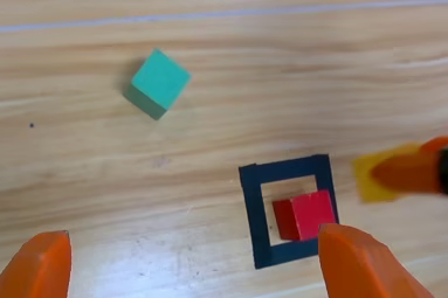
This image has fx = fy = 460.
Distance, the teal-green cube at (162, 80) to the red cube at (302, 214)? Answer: ~177 mm
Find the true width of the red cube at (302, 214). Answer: ~52 mm
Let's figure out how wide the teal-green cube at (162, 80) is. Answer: ~39 mm
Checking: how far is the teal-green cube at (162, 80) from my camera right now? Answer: ~398 mm
